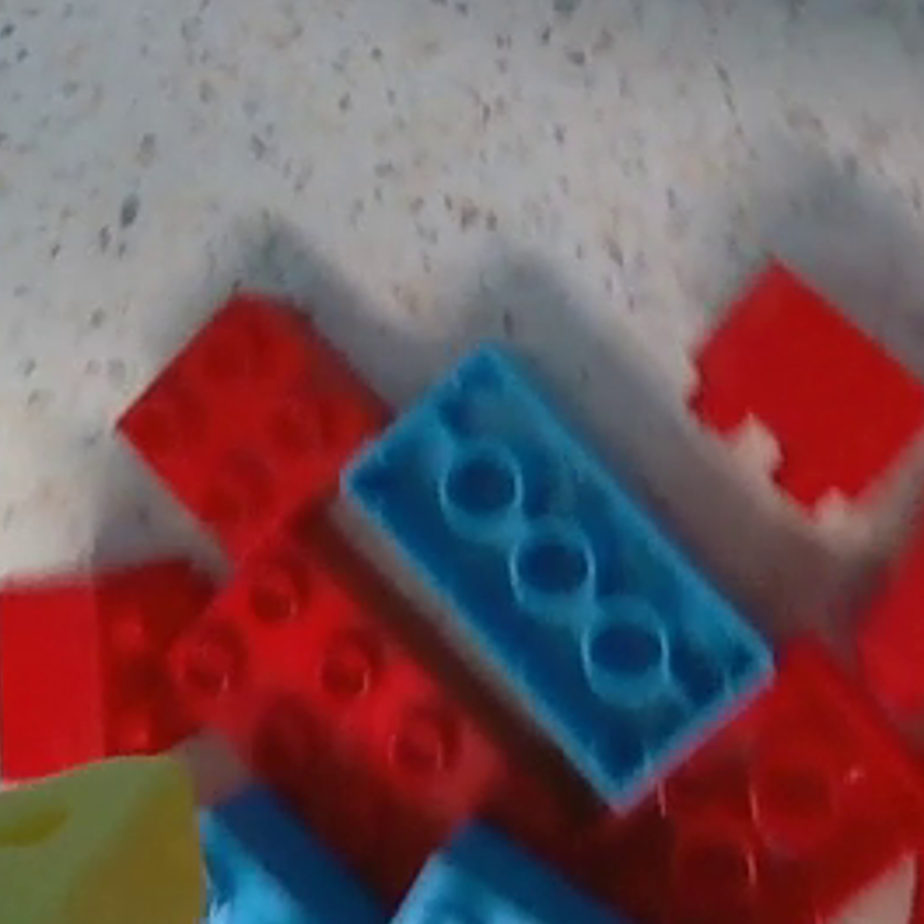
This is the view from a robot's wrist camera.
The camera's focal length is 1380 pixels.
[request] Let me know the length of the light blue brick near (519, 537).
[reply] 64 mm
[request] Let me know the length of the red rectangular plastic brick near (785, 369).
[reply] 31 mm
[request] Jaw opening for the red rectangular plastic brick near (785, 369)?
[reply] 19 mm
